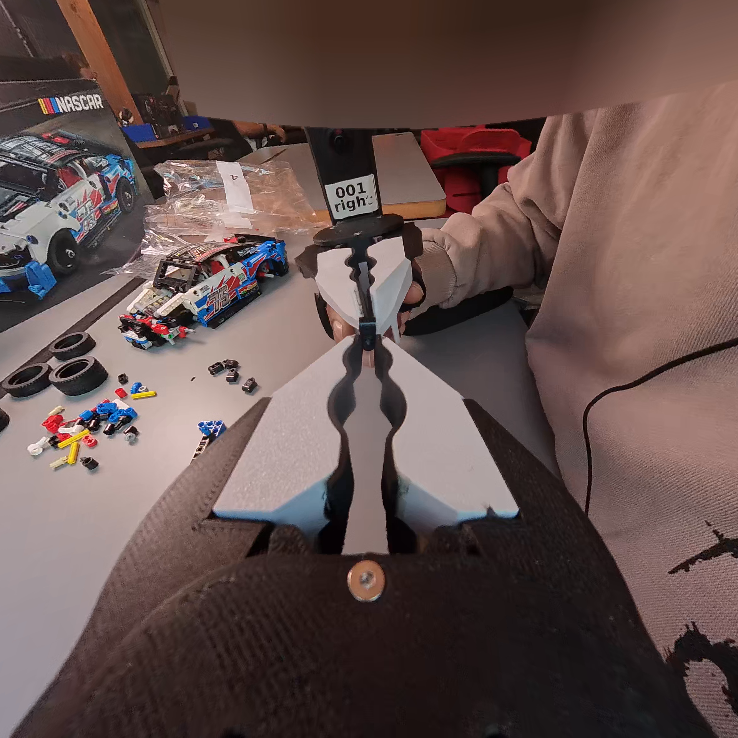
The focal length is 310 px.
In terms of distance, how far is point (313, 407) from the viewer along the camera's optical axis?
92 mm

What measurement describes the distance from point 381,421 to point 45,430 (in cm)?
32.4

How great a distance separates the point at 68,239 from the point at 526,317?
0.696 meters

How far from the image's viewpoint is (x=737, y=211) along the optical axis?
0.131 metres

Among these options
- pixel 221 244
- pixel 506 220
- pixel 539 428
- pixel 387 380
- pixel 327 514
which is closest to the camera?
pixel 327 514

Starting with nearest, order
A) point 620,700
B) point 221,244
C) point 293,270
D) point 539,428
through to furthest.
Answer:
point 620,700
point 539,428
point 221,244
point 293,270

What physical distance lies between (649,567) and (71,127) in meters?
0.819

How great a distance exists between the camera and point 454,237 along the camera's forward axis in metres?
0.341

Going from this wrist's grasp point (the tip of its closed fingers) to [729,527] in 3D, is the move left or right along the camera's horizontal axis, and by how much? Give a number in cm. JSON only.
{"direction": "right", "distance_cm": 14.3}

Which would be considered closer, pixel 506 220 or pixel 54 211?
pixel 506 220

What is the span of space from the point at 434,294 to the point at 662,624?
283mm

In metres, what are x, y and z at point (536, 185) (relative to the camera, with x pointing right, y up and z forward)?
(0.164, 0.179, 0.303)

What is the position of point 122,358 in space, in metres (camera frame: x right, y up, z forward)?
(-0.300, 0.013, 0.377)

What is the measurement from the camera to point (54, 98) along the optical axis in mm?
450

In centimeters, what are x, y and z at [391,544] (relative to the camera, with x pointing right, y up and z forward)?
(1.5, -11.2, 19.8)

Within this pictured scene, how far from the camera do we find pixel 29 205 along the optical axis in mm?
447

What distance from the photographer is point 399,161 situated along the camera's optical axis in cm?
96.1

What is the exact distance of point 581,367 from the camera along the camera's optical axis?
220 millimetres

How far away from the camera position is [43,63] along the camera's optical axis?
1.574 feet

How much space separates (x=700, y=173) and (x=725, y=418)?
0.119m

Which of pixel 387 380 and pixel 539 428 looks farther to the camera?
pixel 539 428

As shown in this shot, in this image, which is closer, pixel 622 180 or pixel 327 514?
pixel 327 514

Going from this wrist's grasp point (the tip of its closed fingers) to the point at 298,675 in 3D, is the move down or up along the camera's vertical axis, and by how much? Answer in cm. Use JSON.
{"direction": "down", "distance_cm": 5.5}

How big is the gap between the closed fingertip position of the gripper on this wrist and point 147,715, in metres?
0.131

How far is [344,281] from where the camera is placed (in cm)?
18.0

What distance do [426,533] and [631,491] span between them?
0.516 ft

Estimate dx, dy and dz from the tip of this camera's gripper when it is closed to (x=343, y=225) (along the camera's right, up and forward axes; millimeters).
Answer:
(-21, 104, 104)
